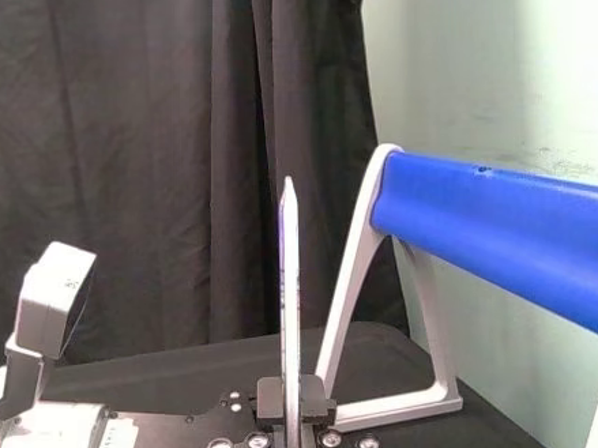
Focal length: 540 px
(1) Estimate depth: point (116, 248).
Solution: The camera is 118.4 centimetres from point (116, 248).
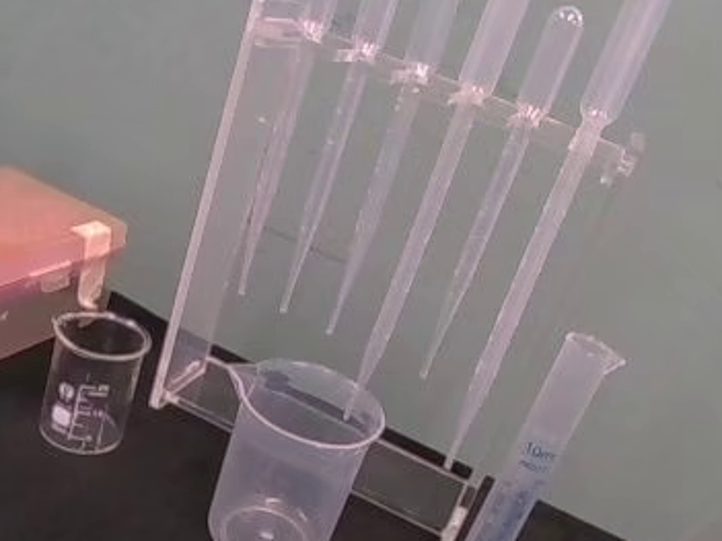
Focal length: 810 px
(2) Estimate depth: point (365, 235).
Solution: The camera is 61.6 centimetres from point (365, 235).
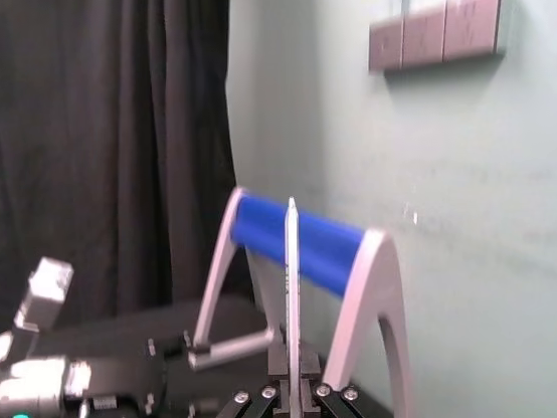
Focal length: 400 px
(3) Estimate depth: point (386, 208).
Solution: The camera is 85.3 centimetres from point (386, 208).
